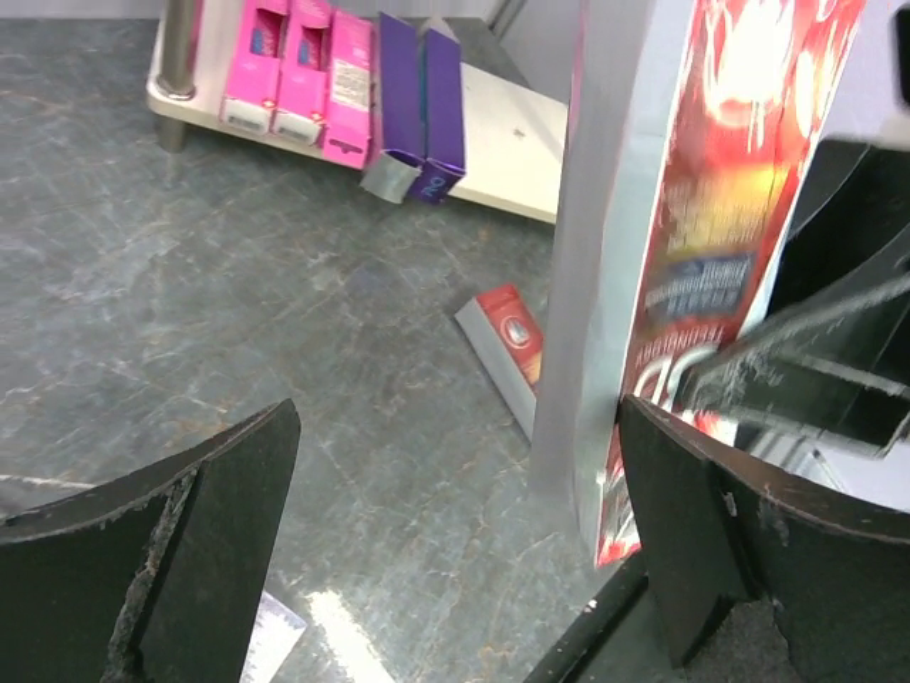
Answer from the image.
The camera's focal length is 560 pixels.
How much more forward travel do the fingers need to be level with the pink carton near (250, 93)? A rough figure will do. 14 inches.
How much more forward travel do the fingers need to be level with the purple carton near (444, 107)? A rough figure will do. 17 inches.
Tell me the sideways distance I'd have to cover to line up with the pink carton near (250, 93). A rough figure will do. Left: 7 inches.
Which way should the end effector shift to line up with the purple carton near (444, 107), left or right? Left.
